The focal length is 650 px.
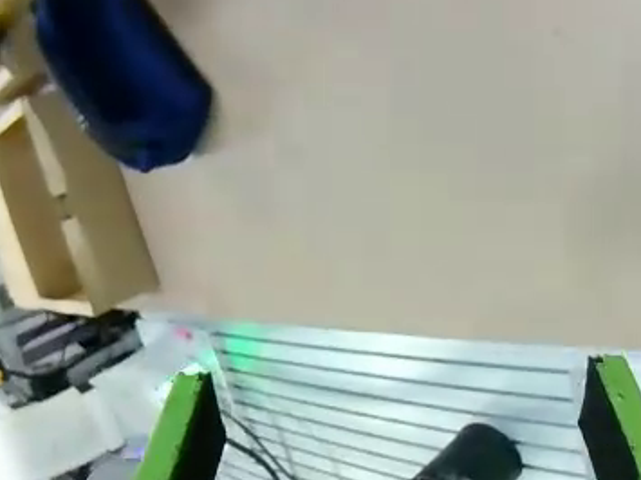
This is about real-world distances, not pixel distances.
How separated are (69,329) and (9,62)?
8.263 feet

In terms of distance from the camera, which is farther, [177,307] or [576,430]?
[177,307]

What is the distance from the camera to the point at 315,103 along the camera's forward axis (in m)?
0.450

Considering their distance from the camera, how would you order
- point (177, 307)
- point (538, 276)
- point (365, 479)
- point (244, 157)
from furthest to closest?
point (365, 479) > point (177, 307) > point (244, 157) > point (538, 276)

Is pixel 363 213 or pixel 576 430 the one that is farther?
pixel 576 430

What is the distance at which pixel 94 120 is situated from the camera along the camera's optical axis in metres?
0.508

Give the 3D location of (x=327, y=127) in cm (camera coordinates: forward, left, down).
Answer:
(44.9, -0.5, -7.7)

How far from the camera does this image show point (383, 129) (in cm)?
41.5

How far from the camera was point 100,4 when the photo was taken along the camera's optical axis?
54.4cm

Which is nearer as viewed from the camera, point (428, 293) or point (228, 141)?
point (428, 293)

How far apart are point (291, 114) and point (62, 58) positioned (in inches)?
8.61

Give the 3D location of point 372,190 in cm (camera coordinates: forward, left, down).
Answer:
(44.1, -3.5, -3.3)

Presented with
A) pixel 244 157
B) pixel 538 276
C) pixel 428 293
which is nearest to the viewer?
pixel 538 276

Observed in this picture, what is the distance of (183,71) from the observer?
0.526 meters

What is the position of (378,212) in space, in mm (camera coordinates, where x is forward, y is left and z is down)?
(444, -39, -19)

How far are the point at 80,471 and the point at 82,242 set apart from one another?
0.427 m

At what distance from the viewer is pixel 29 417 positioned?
33.40 inches

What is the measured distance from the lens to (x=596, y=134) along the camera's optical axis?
0.313 m

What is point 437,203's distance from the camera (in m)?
0.405

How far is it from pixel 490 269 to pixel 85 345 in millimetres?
2804

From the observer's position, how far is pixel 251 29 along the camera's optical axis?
469 mm

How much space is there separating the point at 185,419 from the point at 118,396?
2.887 ft

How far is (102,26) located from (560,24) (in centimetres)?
40.0
